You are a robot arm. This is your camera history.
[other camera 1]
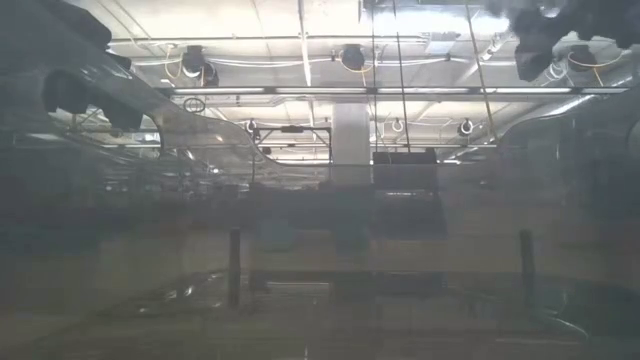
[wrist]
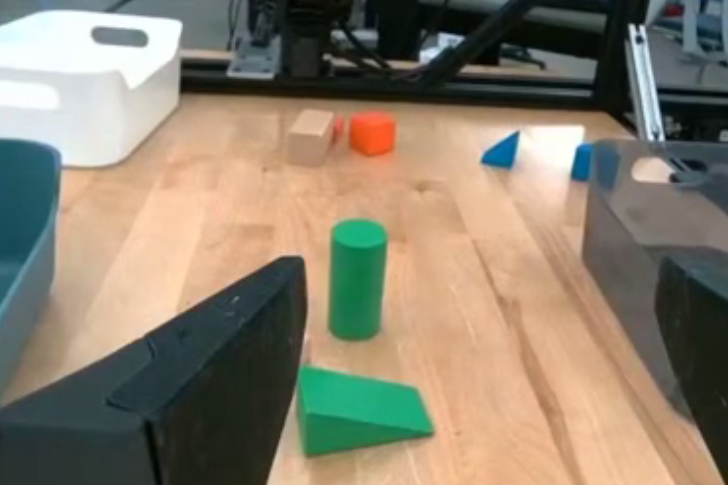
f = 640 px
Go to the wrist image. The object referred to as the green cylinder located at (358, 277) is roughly 7 centimetres long.
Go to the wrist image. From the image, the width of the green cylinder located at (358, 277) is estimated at 3 centimetres.
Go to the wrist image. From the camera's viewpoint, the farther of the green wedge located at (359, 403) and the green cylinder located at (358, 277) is the green cylinder.
